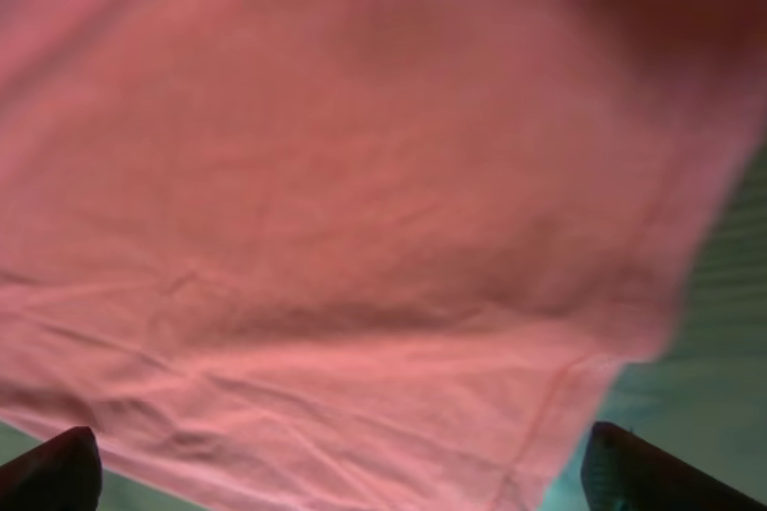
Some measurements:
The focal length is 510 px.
What's the sideways correction so the jaws line up with the red cloth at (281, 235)?

For the red cloth: 0.9 inches to the left.

what depth is the red cloth at

About 7.9 inches.

